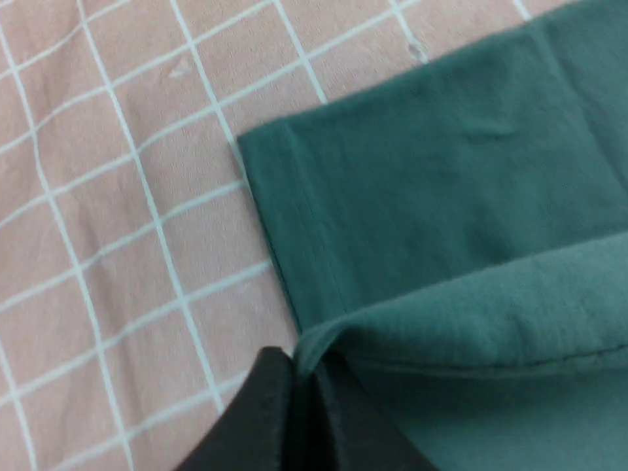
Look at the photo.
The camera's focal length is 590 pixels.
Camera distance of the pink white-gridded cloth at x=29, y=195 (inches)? The pink white-gridded cloth at x=29, y=195 lies at roughly 11.3in from the camera.
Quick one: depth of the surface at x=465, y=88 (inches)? The distance from the camera to the surface at x=465, y=88 is 9.9in.
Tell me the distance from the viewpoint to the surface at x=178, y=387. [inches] The z-distance from the camera to the surface at x=178, y=387 is 9.6in.
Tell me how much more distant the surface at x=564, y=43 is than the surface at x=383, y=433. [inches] How much farther the surface at x=564, y=43 is than the surface at x=383, y=433 from the camera: 6.3in.
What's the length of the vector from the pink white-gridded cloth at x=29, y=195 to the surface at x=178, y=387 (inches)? Between the pink white-gridded cloth at x=29, y=195 and the surface at x=178, y=387, the distance is 4.9in.
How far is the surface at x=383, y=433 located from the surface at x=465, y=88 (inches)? The vector from the surface at x=383, y=433 to the surface at x=465, y=88 has a length of 7.7in.
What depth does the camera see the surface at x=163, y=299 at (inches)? The surface at x=163, y=299 appears at a camera distance of 10.1in.
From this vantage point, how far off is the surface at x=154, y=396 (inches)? The distance between the lens and the surface at x=154, y=396 is 9.7in.
